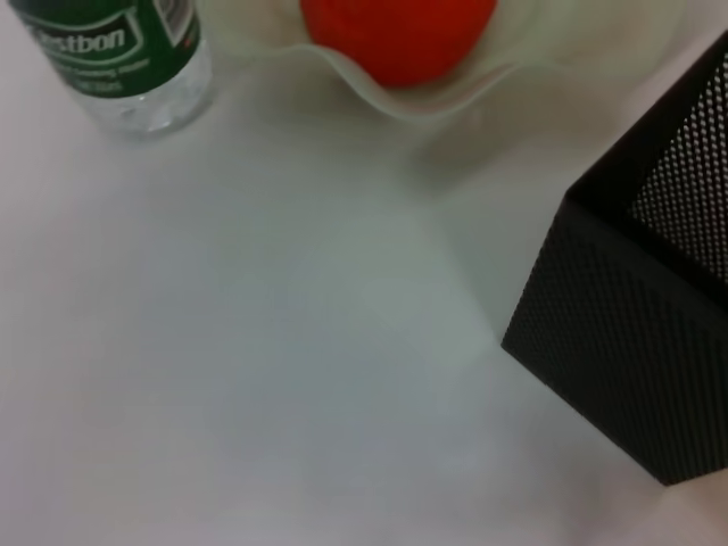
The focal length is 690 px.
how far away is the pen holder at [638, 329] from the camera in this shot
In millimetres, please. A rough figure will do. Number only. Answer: 171
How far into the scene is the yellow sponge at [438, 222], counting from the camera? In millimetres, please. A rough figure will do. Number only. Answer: can't see any yellow sponge
